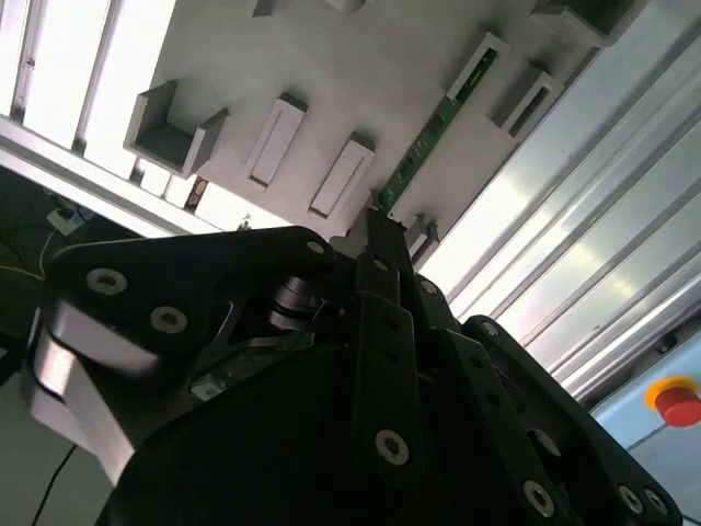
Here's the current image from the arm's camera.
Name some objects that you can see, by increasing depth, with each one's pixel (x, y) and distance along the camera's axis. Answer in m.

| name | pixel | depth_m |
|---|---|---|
| gray rectangular slotted block | [483, 41] | 0.215 |
| gray rectangular slotted block | [529, 99] | 0.228 |
| gray rectangular slotted block | [150, 136] | 0.249 |
| gray rectangular slotted block | [287, 114] | 0.251 |
| gray rectangular slotted block | [357, 155] | 0.261 |
| gray rectangular slotted block | [422, 238] | 0.274 |
| red emergency stop button | [677, 400] | 0.313 |

